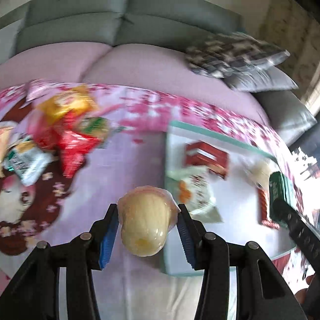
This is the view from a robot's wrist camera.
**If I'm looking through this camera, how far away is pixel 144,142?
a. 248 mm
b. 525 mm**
a

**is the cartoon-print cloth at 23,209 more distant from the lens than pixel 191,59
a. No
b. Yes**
a

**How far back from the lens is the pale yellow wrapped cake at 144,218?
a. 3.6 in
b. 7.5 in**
a

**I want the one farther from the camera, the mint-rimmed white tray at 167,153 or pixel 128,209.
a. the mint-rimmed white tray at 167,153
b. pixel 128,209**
a

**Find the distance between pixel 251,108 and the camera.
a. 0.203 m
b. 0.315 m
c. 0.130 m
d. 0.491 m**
d

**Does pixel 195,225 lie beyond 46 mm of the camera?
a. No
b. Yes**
b

